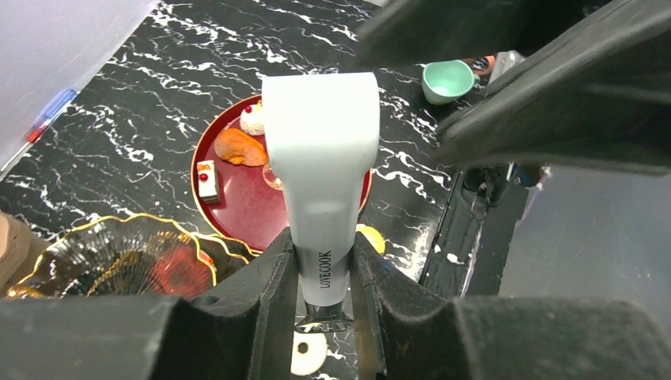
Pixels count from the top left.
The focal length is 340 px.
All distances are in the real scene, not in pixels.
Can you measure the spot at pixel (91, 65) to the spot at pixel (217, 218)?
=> 0.409 meters
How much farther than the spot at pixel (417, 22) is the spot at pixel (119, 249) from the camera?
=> 0.184 meters
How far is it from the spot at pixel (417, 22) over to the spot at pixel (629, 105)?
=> 0.066 meters
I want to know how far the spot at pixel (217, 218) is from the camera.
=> 0.561 meters
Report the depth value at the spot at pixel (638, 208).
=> 0.623 meters
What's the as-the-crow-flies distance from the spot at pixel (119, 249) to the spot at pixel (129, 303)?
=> 0.310 meters
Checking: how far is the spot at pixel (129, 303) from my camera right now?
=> 0.033 meters
